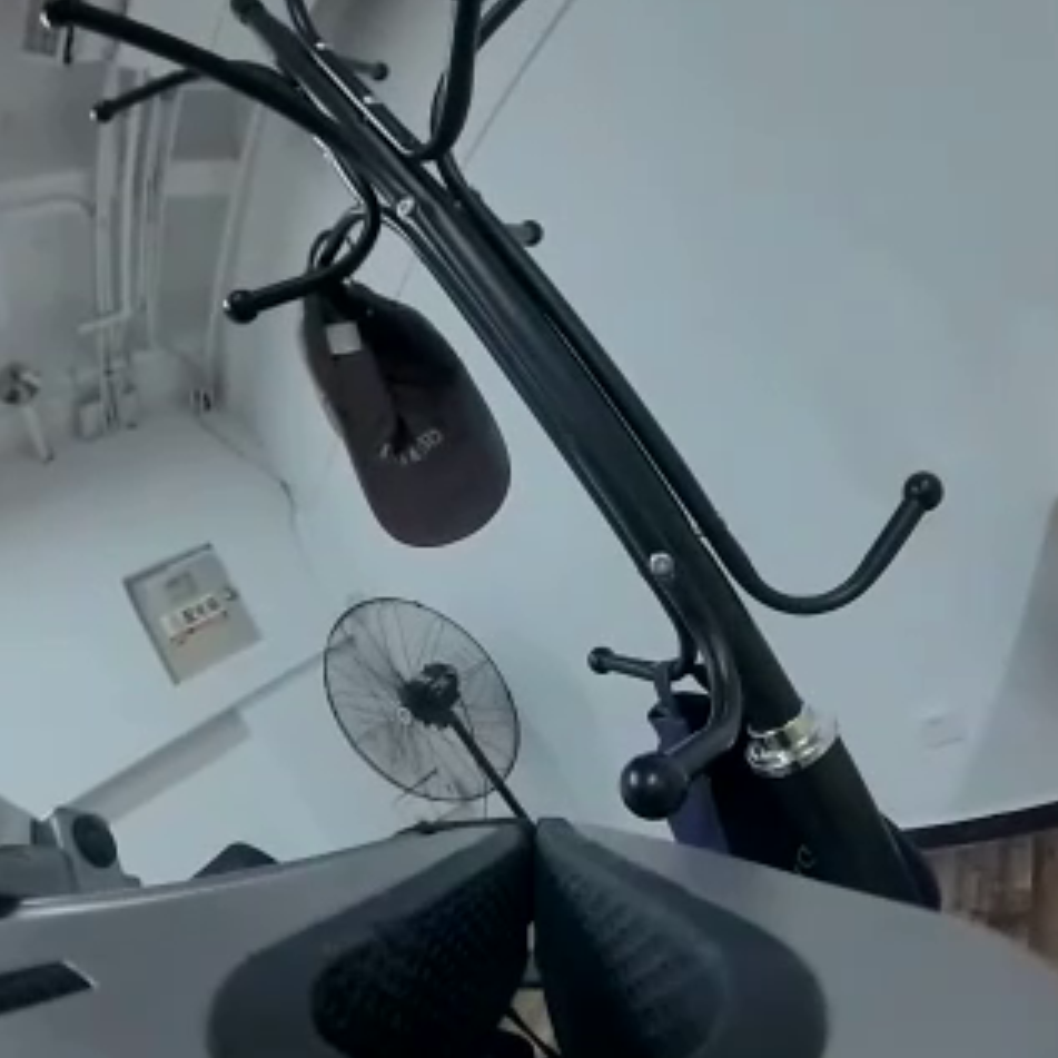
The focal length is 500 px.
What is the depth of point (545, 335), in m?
0.263
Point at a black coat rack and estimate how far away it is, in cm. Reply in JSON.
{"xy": [552, 378], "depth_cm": 26.2}
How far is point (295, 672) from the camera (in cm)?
226.5
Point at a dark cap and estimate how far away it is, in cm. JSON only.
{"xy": [395, 435], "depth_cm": 48.2}
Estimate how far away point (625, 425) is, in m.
0.268
